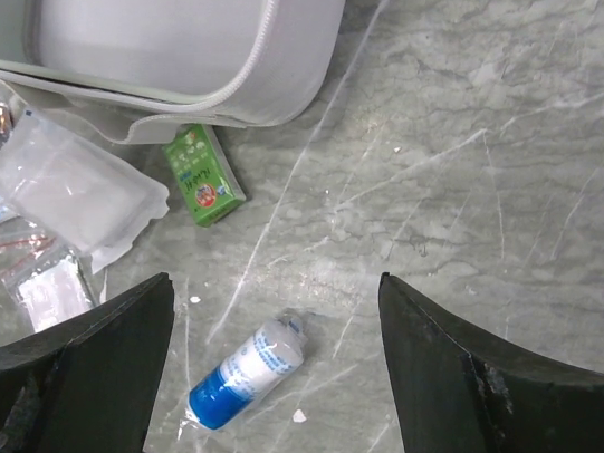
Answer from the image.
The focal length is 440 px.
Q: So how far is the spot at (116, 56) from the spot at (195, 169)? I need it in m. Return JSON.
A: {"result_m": 0.114}
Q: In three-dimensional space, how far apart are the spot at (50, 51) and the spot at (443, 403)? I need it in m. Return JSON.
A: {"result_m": 0.383}
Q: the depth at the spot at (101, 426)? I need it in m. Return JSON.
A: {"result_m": 0.092}
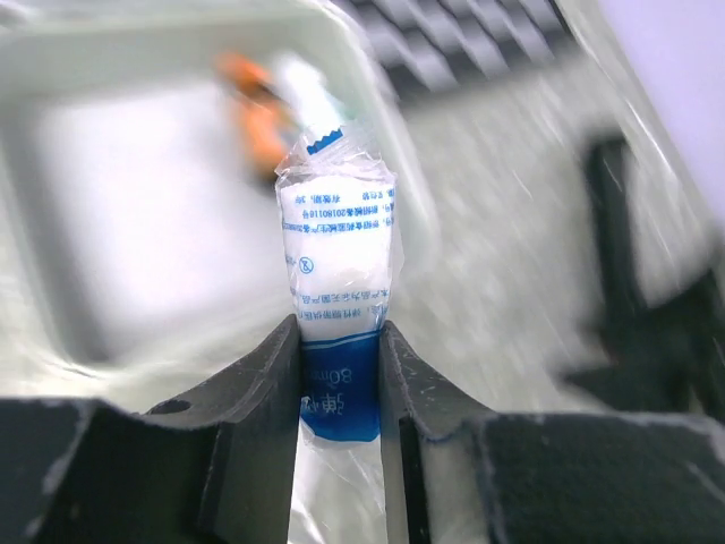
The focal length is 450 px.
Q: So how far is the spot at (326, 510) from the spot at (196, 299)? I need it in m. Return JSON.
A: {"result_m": 0.188}
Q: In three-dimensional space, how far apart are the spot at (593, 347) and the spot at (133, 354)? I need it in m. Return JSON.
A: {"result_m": 0.424}
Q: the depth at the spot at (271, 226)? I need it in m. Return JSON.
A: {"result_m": 0.366}
